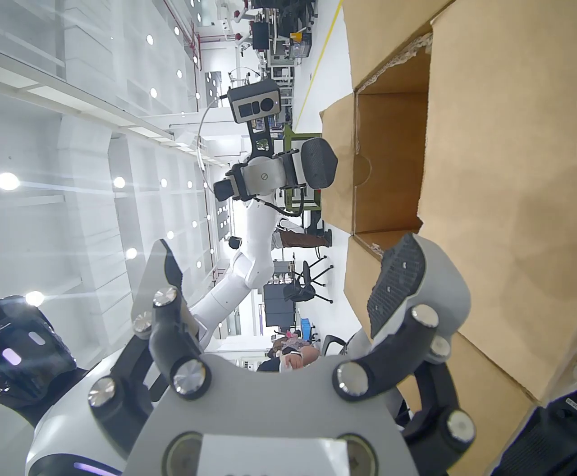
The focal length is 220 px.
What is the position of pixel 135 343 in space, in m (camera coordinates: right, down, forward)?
(-0.054, 0.042, 0.077)

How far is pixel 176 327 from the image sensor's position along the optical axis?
72 millimetres

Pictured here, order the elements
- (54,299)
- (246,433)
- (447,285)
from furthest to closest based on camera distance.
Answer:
(54,299) → (447,285) → (246,433)

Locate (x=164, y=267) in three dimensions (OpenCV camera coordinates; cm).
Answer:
(-5.3, 1.7, 9.6)

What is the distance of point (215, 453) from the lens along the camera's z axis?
43mm

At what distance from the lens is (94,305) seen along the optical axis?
4.087 meters

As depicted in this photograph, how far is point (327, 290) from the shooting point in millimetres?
3451

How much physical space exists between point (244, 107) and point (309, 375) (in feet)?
0.986

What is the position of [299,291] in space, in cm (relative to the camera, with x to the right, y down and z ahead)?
(27.3, 100.9, 350.8)

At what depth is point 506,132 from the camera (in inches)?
4.28

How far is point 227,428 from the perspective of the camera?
4.7 centimetres

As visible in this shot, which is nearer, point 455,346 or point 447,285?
point 447,285

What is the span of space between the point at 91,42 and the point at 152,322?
5904mm

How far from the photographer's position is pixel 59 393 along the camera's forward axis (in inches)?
13.79

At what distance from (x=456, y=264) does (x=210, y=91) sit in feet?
25.503

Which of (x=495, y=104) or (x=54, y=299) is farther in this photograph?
(x=54, y=299)

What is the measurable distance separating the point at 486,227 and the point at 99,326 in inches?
231.17

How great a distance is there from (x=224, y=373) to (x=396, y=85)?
366 mm

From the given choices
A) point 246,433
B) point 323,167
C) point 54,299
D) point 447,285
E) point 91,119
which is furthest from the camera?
point 91,119

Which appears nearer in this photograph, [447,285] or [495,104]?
[447,285]

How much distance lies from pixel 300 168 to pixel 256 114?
0.098 meters

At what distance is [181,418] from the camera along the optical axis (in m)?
0.049

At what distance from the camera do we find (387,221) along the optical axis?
16.53 inches
